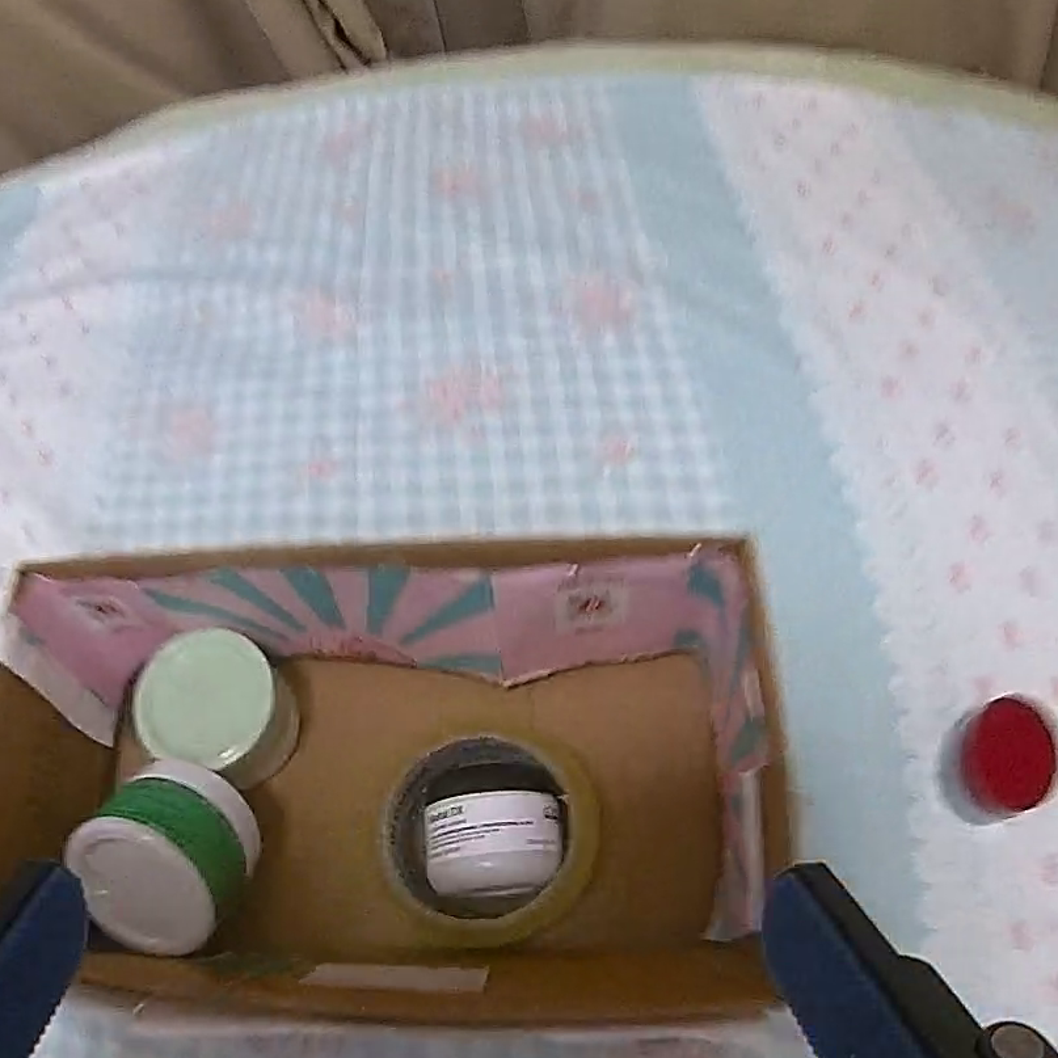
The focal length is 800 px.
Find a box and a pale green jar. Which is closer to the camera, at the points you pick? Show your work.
Box: at (418, 986), depth ≈ 25.2 cm
Pale green jar: at (209, 700), depth ≈ 34.2 cm
Comparison: 25.2 < 34.2
Closer: box
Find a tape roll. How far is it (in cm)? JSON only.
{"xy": [580, 843], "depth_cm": 30.1}
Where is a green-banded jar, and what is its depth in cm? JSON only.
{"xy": [156, 881], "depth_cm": 29.4}
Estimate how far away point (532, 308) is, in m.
0.44
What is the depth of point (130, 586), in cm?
32.4
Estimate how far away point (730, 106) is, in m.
0.48
